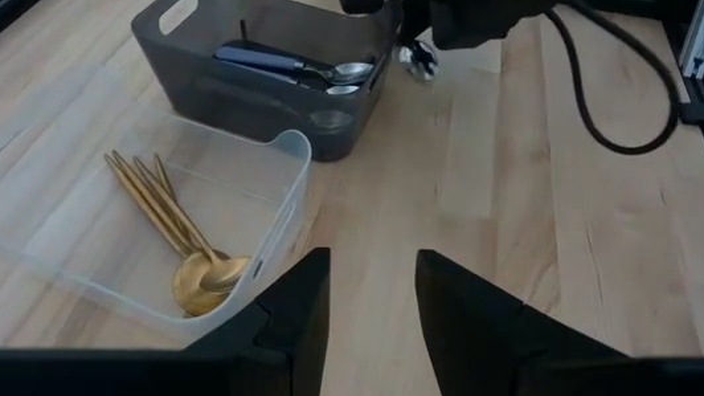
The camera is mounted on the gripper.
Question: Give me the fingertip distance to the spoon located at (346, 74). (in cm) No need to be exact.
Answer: 33

